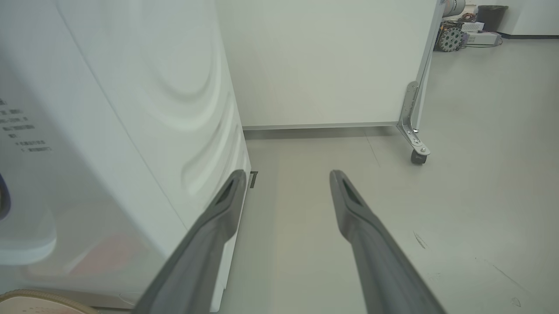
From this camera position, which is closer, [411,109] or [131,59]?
[131,59]

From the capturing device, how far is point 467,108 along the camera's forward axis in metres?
1.055

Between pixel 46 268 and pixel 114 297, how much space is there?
0.122 meters

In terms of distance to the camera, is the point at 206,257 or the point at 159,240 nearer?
the point at 206,257

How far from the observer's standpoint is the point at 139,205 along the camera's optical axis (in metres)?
0.225

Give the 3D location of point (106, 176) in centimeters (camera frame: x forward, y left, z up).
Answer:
(18.5, 15.4, -0.4)

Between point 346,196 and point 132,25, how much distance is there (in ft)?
0.926

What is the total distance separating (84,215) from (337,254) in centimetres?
49.4

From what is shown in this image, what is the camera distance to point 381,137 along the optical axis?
900 millimetres

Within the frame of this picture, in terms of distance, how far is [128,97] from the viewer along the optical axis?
0.214 metres

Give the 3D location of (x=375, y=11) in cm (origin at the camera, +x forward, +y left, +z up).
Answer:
(60.4, -28.0, 46.9)

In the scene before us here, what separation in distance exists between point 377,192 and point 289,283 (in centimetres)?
39.4

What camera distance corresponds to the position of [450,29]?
6.644ft

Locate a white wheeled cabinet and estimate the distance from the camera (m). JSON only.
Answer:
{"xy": [328, 66], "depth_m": 0.703}

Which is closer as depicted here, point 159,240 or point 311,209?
point 159,240

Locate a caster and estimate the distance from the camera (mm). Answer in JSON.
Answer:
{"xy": [419, 156], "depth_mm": 712}

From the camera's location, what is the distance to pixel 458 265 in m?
0.475

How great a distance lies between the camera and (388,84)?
0.731 meters

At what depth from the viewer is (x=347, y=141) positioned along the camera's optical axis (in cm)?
90.2
